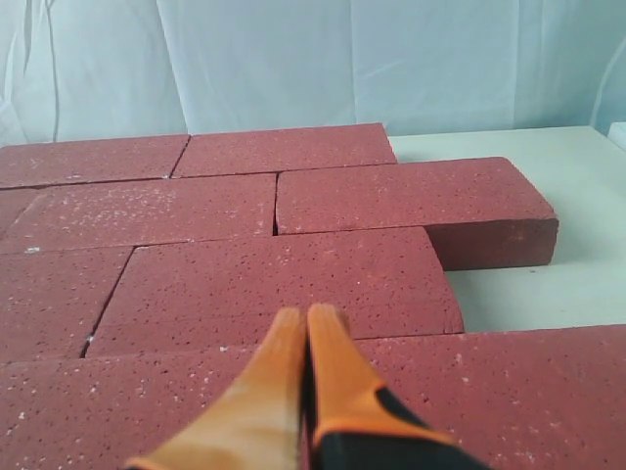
**Question:** Need the camera-distance difference: point [412, 91] minus point [208, 171]. Use centimetres.
**Answer:** 16.8

**Question:** Need the camera-distance difference: point [516, 128] minus point [201, 138]. Use centimetres.
**Answer:** 11.5

**Question:** Estimate how far from the lens point [65, 241] is. Use centimetres.
**Answer:** 40.7

**Question:** Say whether point [472, 280] is located less than 90cm from the camera that shot this.
**Answer:** yes

**Question:** Guess how far point [224, 228] is from the lens. Use centimetres.
**Answer:** 40.8

**Question:** How far does point [472, 280] sit from point [412, 91]? Use centimetres.
**Answer:** 34.9

